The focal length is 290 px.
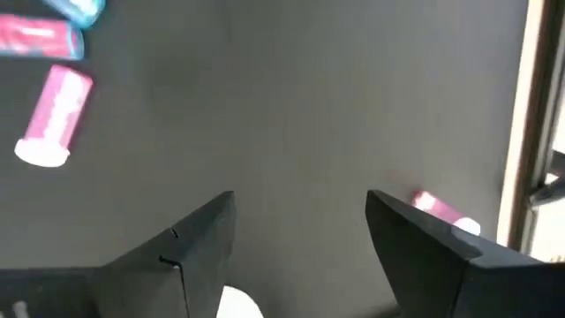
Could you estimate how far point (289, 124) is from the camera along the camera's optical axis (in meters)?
0.248

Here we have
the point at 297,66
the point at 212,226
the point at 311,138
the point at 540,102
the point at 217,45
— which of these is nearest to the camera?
the point at 212,226

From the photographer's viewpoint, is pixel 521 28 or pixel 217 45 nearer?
pixel 217 45

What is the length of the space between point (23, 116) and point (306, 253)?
26.8 centimetres

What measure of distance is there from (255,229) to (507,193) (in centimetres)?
30.7

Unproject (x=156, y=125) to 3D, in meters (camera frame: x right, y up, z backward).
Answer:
(-0.097, 0.023, -0.221)

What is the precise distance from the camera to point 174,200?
0.247 meters

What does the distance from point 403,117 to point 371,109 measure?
0.118ft

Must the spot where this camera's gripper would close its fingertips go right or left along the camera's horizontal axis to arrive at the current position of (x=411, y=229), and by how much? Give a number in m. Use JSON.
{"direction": "right", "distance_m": 0.024}

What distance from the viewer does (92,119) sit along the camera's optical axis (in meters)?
0.208

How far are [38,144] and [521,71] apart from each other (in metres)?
0.422

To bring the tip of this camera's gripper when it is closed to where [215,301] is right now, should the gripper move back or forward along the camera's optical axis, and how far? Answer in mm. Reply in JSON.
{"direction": "back", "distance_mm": 25}

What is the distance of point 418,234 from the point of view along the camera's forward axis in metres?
0.073

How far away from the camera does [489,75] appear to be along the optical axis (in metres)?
0.278

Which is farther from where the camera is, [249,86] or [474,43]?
[474,43]

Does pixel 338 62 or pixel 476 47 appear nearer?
pixel 338 62

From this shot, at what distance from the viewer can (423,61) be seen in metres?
0.257

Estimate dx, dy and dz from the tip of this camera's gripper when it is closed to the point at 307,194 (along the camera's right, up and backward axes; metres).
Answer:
(0.015, -0.019, -0.169)

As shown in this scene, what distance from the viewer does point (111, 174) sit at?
0.741ft

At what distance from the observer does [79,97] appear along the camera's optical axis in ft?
0.650

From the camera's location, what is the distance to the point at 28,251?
231 mm

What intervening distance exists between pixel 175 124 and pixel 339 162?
0.493ft

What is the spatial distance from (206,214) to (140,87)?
16.4 cm

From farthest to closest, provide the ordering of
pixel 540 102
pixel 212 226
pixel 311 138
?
1. pixel 540 102
2. pixel 311 138
3. pixel 212 226

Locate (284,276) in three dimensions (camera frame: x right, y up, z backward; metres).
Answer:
(0.004, -0.129, -0.308)

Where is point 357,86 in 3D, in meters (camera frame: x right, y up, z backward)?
(0.067, 0.061, -0.251)

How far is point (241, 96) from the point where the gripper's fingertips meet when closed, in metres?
0.143
